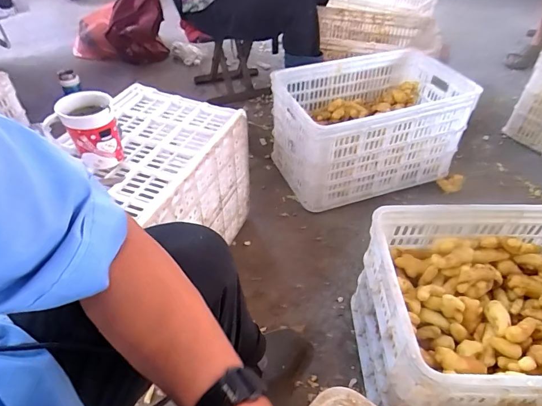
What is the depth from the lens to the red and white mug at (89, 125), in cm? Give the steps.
Edges: (80, 91), (101, 169)
True size across the line of sight: about 14.8 cm
Size in the image = sqrt((101 - 80)^2 + (169 - 91)^2) = 81 px
Focal length: about 370 px
Depth = focal length * true size / size in the image = 370 * 14.8 / 81 = 67.6 cm
